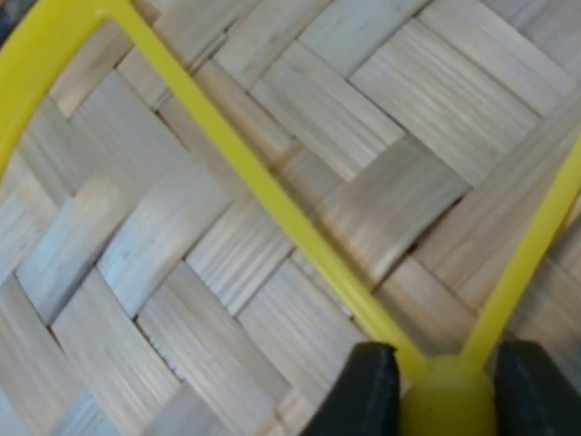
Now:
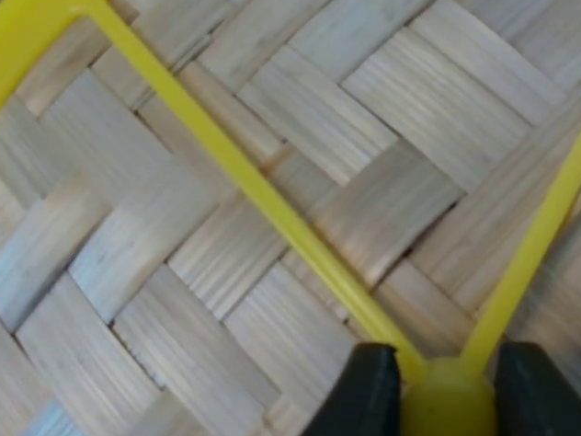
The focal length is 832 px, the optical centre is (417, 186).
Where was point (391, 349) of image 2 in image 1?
on the gripper
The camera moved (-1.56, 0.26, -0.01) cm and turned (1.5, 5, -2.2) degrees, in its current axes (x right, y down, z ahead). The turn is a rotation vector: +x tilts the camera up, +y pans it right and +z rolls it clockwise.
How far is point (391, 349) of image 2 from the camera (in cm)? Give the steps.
In image 1: it moves with the camera, so can't triangulate
Depth by eye ≈ 11.1 cm
